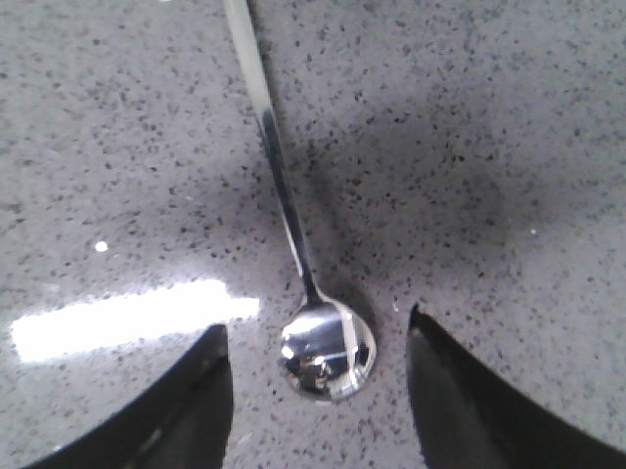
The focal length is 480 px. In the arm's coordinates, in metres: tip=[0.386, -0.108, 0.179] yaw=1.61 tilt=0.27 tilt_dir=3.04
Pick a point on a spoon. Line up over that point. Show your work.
Spoon: pixel (327, 342)
Where the gripper would land: (313, 288)
Error right in the image ≈ 0.004 m
Error up in the image ≈ -0.021 m
Image right, in the arm's axes = (cos(yaw), sin(yaw)) = (cos(1.61), sin(1.61)) = (-0.039, 0.999)
Image up, in the arm's axes = (-sin(yaw), cos(yaw)) = (-0.999, -0.039)
Move = error right × image right + error up × image up = 0.004 × (-0.039, 0.999) + (-0.021) × (-0.999, -0.039) = (0.021, 0.005) m
Goal = tip + move = (0.386, -0.108) + (0.021, 0.005) = (0.407, -0.103) m
Distance to move = √(0.021² + 0.005²) = 0.022 m
Lined up already (within 0.02 m)? 0.022 ≥ 0.02, so no
